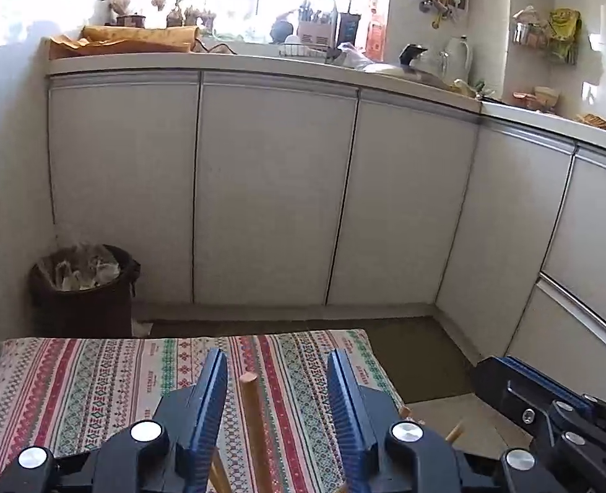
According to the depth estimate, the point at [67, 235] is 91 centimeters from the camera.
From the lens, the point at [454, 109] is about 101 centimeters away.
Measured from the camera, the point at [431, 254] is 119 centimeters away.
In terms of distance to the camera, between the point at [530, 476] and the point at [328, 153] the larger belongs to the point at [328, 153].
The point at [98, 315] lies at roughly 75 centimeters from the camera.
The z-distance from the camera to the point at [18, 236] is 68 centimeters.
